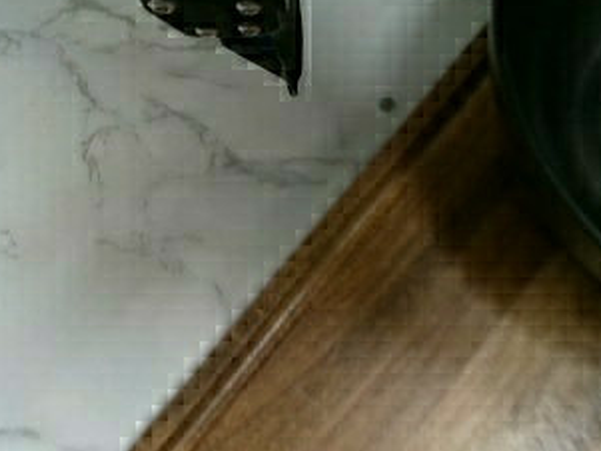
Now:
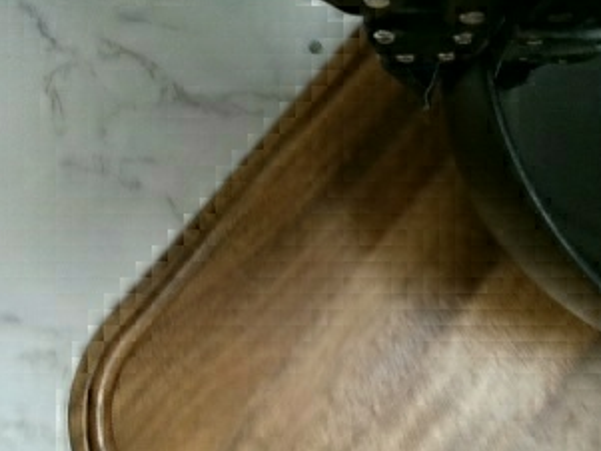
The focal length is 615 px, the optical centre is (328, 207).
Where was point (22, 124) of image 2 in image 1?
[55, 196]
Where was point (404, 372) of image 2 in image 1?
out of view
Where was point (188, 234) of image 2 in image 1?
[236, 334]
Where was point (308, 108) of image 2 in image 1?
[385, 178]
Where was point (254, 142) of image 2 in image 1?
[317, 221]
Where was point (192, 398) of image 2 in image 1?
out of view
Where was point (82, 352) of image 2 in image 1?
out of view
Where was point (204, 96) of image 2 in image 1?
[261, 163]
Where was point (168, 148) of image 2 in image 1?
[218, 225]
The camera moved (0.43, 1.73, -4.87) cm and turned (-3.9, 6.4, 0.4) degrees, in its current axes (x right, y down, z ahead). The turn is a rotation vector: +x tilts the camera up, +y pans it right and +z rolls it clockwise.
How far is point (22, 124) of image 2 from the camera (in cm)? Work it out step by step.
In image 1: (55, 196)
Lens distortion: small
Without the rotation = (55, 196) rotated by (3.9, -6.4, -0.4) degrees = (-33, 154)
Disparity in x = -33 - 22 = -55 px
Pixels from centre = -33 - 328 = -361 px
Depth = (focal length · move right - pixels from centre · move ahead) / disparity = (615 · 0.43 - (-361) · (-4.87)) / (-55) = (264.45 - 1758.07) / (-55) = -1493.62 / (-55) = 27.2 cm
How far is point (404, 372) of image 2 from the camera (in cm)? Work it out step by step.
In image 1: out of view, so can't triangulate
Depth by eye ≈ 23.8 cm
